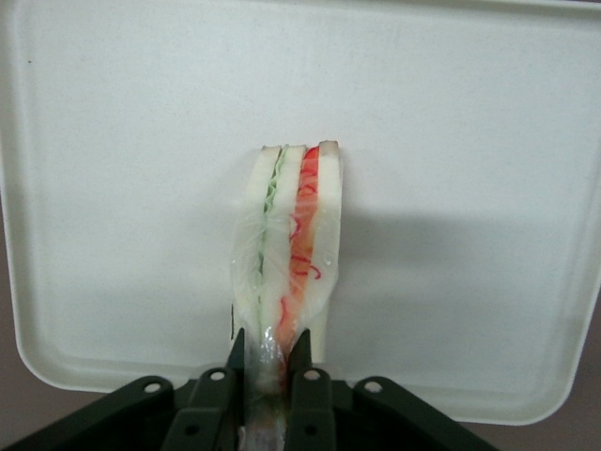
1. distance from camera to point <364, 82> in cm? Digits only.
21
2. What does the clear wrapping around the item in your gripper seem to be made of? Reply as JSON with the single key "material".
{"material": "plastic"}
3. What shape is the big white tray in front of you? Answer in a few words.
Rectangle with rounded corners
4. Can you measure the wedge @ <286, 254> to the tray @ <488, 141> in cm? Digits only.
15
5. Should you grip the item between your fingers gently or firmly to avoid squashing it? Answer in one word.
Gently
6. Point <110, 250>: how much farther than the wedge @ <286, 254> in cm? Digits only.
9
7. Report the depth value at the tray @ <488, 141>. Report lengths in cm. Digits only.
22
